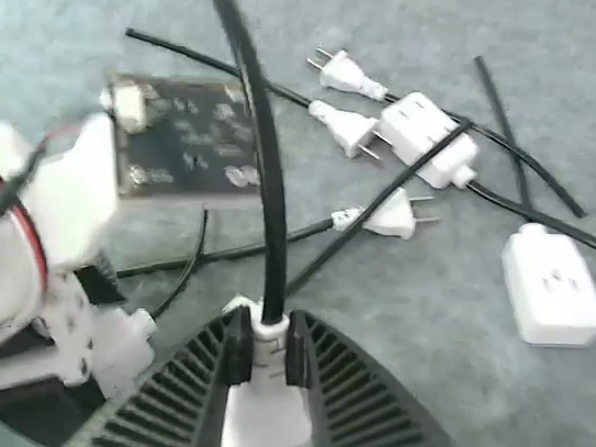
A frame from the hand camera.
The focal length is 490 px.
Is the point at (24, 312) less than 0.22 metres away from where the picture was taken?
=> Yep.
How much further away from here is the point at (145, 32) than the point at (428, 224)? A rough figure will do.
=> My estimate is 0.08 metres.
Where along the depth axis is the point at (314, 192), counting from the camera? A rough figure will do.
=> 0.27 metres, roughly.
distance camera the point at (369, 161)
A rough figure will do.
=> Close to 0.28 metres.
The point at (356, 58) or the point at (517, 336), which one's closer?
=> the point at (517, 336)
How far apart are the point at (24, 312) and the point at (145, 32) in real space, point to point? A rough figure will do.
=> I'd say 0.26 metres.
